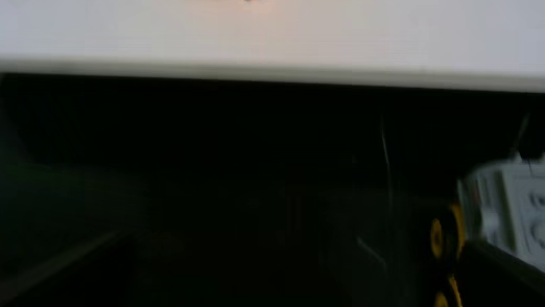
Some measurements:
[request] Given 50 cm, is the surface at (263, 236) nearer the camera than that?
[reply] Yes.
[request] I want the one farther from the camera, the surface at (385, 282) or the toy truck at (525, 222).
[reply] the surface at (385, 282)
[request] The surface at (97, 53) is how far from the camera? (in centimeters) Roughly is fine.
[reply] I'd say 20 cm.
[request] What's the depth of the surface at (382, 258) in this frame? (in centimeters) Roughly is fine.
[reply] The surface at (382, 258) sits about 21 cm away.
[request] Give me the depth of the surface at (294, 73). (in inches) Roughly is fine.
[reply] Approximately 7 in.
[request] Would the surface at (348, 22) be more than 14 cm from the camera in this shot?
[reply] Yes.
